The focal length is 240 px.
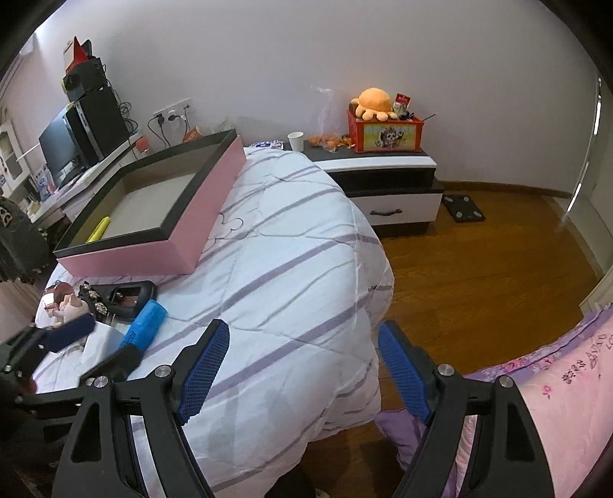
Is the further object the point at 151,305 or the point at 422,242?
the point at 422,242

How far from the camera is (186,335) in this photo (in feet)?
0.55

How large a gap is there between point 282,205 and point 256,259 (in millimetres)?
77

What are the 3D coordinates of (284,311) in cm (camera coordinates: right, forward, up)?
(-1.3, 17.1, -3.6)

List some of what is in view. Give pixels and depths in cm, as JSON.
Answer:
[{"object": "nightstand", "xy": [383, 184], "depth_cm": 94.8}]

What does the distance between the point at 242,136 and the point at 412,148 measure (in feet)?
2.81

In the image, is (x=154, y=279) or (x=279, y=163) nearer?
(x=154, y=279)

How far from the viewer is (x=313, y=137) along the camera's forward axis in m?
1.04

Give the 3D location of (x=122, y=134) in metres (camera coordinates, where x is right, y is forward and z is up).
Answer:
(-0.968, 0.845, 0.686)

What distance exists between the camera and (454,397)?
0.06 metres

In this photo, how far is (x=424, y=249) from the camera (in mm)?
1075

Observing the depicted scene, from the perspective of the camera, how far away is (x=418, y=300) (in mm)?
907

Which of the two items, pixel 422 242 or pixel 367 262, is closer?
pixel 367 262

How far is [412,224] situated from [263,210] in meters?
1.07

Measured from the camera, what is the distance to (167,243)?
180 mm

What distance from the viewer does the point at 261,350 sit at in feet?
0.50

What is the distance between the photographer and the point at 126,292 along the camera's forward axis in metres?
0.20

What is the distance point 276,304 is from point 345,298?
0.173 ft
